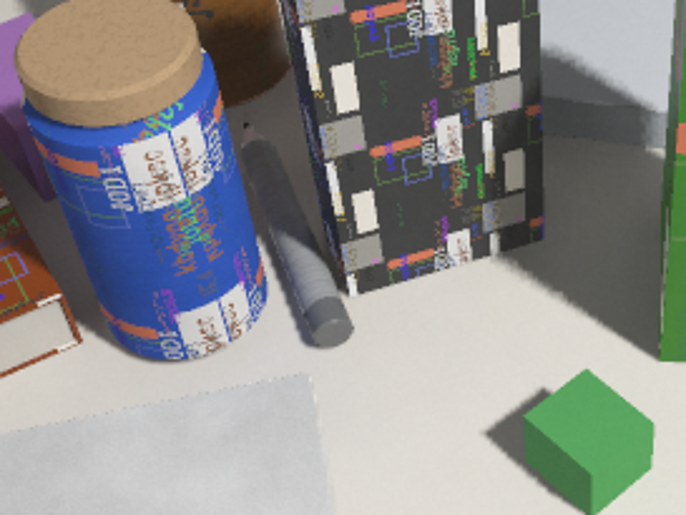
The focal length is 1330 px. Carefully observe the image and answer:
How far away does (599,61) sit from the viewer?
630 mm

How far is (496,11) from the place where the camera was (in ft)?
1.614

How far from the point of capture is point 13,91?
2.052ft

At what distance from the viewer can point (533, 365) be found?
540 millimetres
